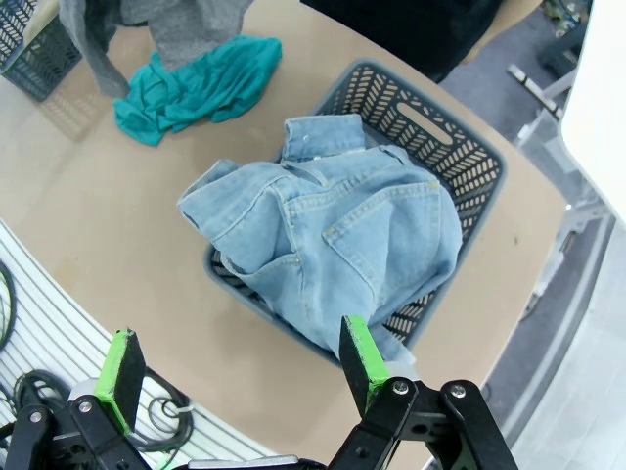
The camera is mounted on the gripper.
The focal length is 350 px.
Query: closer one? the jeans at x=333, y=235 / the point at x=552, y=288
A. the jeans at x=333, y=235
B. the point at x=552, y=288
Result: A.
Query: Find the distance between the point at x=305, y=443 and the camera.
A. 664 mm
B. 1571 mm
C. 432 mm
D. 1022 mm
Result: C.
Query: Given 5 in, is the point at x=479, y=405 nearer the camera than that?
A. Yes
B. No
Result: A.
